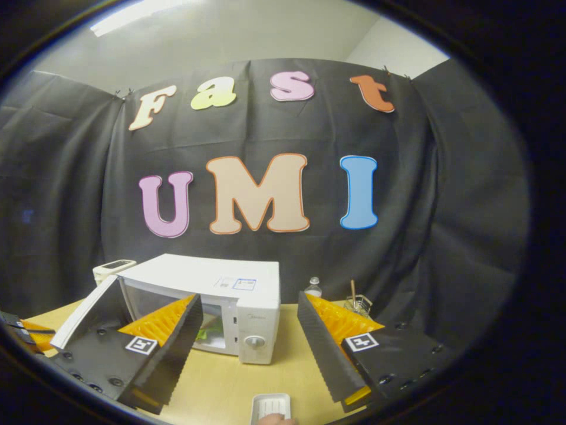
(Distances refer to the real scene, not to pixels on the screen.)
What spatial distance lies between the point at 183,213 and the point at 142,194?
0.825 feet

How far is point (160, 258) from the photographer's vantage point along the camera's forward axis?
513mm

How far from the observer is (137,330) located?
0.210ft

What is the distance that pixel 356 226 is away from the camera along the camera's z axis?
2.230 ft

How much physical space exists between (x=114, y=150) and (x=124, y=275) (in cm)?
86.1

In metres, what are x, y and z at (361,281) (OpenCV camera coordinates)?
(0.342, 0.316, 0.695)

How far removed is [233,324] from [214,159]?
62.9 centimetres

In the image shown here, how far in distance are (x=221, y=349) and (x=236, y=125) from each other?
0.85 m

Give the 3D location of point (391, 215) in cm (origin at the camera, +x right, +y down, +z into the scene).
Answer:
(44.5, 0.9, 67.3)

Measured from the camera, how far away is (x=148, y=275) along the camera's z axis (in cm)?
36.3

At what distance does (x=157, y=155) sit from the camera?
0.67 meters

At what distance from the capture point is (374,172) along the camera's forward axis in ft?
2.19

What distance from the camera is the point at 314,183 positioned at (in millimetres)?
671

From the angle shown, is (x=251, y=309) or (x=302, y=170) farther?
(x=302, y=170)

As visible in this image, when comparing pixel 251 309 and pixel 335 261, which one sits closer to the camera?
pixel 251 309

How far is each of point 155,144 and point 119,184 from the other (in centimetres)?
31.4

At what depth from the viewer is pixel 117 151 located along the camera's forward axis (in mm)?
669

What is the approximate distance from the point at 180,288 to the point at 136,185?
26.16 inches

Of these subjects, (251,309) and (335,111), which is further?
(335,111)

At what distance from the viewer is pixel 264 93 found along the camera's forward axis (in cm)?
66.0

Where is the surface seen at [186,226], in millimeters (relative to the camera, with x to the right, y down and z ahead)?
(-382, 65, 674)
